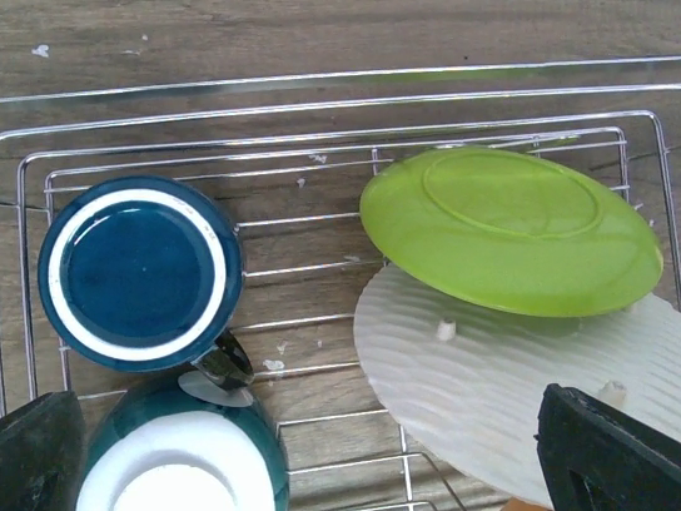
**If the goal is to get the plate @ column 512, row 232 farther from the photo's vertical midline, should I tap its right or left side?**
left

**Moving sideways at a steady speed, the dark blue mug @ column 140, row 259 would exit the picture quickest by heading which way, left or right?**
left

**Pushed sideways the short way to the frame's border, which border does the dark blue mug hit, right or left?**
left

